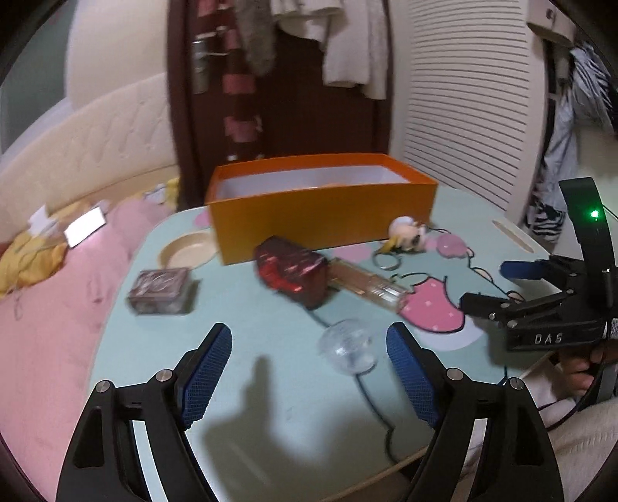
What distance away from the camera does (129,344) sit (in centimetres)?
14.2

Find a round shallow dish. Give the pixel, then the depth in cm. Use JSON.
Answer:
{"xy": [187, 250], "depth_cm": 25.7}

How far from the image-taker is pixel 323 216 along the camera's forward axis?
212 mm

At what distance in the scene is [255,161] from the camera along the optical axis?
10.93 inches

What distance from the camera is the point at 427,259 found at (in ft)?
0.740

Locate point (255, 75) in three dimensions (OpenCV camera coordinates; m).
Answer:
(-0.157, -0.548, 0.528)

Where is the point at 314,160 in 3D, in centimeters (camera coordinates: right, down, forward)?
(0.7, -13.5, 29.5)

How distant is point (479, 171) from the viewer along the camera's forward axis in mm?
506

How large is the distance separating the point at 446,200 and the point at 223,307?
380mm

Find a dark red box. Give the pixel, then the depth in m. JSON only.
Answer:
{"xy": [294, 270], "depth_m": 0.161}

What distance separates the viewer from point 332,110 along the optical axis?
704 mm

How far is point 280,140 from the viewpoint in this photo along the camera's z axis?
2.374 ft

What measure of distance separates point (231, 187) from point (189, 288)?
0.153m

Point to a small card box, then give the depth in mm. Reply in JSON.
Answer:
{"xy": [160, 291], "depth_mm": 162}

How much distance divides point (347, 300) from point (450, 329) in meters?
0.086

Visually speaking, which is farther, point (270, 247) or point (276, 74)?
point (276, 74)

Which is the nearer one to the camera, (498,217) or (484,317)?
(484,317)

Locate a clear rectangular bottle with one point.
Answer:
[366, 285]

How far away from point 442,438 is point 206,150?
0.843m

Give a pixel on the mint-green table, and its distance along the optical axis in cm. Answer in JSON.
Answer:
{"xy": [240, 316], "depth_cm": 17.1}

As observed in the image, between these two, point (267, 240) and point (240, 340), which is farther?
point (267, 240)

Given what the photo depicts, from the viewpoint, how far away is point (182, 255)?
0.249 meters
